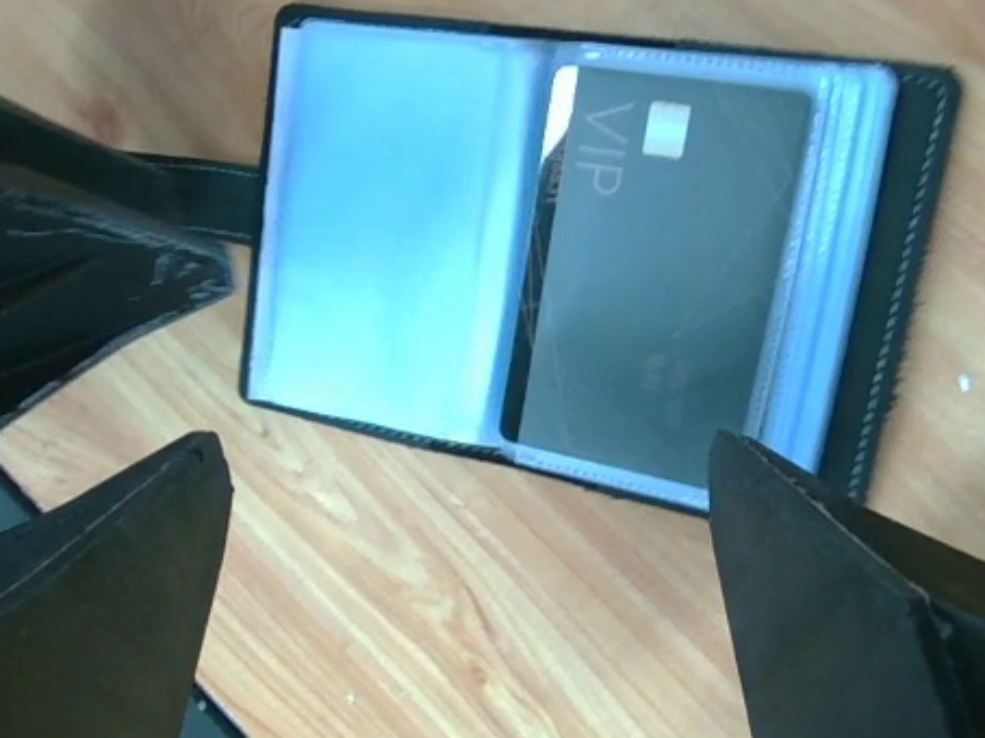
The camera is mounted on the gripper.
Question: So how long's the black credit card?
A: 7.2 inches
B: 15.3 inches
C: 3.3 inches
Answer: C

Question: Depth reading at the stitched black cover at (925,83)?
A: 7.2 inches
B: 12.7 inches
Answer: A

Question: Width across the black credit card, please.
A: 2.1 inches
B: 1.4 inches
C: 3.3 inches
D: 5.1 inches
Answer: A

Question: Give the depth of the black credit card relative to the camera.
A: 15.3 inches
B: 7.8 inches
Answer: B

